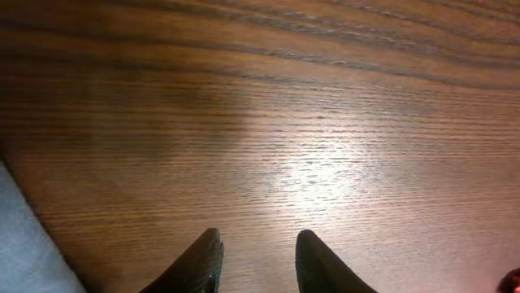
**Question:** From the wrist camera, does the fabric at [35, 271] show up left or right of the gripper?
**Answer:** Left

**Question:** Up or down, and how much, to bring the fingers in line with the fabric in the wrist camera picture?
**Answer:** 0.027 m down

**Question:** In the approach direction, what's the distance between the fingertips and the fabric?
**Answer:** About 0.009 m

